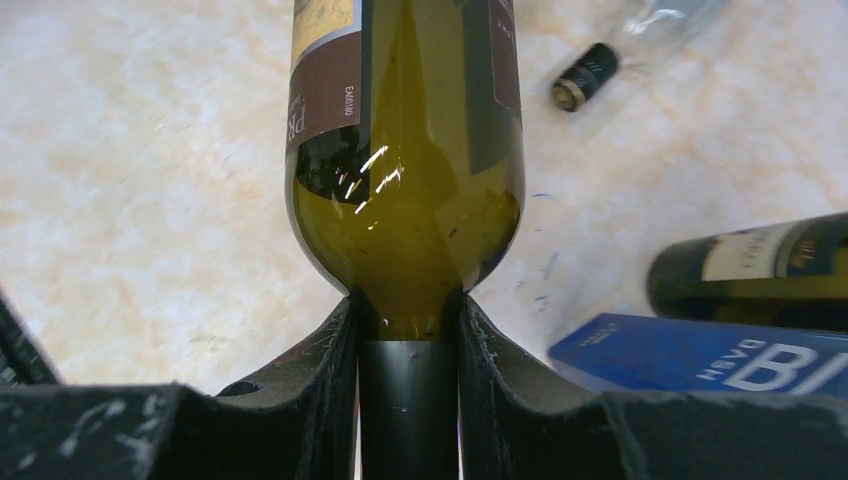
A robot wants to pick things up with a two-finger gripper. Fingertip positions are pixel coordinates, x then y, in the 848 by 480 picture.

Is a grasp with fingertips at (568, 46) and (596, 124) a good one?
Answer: Yes

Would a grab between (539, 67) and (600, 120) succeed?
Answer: Yes

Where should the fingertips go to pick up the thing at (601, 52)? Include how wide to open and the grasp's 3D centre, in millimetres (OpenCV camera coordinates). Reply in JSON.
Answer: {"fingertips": [[551, 67], [597, 111]], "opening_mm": 50, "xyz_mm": [118, -120, 338]}

